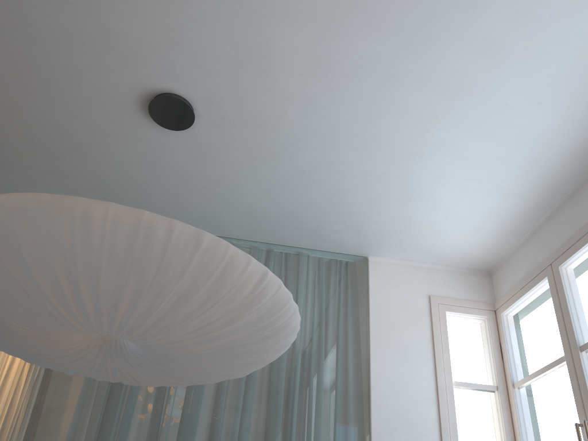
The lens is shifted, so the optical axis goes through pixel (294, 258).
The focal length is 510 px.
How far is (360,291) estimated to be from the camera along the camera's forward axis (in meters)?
3.60

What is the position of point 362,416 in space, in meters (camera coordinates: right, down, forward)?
(0.42, 0.98, 3.15)

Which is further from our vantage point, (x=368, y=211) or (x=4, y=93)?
(x=368, y=211)

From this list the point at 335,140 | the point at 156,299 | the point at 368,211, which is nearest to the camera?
the point at 156,299

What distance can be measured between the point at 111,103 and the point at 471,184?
206cm

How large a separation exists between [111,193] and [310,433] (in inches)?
77.5

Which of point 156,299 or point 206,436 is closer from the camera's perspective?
point 156,299

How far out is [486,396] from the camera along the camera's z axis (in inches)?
1148

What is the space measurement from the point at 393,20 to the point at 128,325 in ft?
5.36

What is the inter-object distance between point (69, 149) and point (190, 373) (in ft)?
5.44

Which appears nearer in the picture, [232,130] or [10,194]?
[10,194]

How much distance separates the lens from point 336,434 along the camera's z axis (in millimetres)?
3071

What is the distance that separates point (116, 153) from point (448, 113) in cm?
186

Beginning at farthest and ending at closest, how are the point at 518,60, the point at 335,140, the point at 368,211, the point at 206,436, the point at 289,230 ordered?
the point at 289,230, the point at 368,211, the point at 206,436, the point at 335,140, the point at 518,60

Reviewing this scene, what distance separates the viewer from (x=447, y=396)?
10.8 ft

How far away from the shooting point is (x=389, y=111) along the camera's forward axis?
257cm

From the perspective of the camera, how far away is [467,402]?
2905 centimetres

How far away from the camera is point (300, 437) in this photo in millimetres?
3029

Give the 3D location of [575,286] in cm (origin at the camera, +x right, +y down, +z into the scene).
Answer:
(1870, 183, 3371)

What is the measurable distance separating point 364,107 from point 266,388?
1.75 m

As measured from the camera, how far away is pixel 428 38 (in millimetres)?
2207

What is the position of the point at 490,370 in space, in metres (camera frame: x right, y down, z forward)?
(14.81, 8.39, 38.23)

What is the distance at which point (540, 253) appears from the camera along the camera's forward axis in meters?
3.24
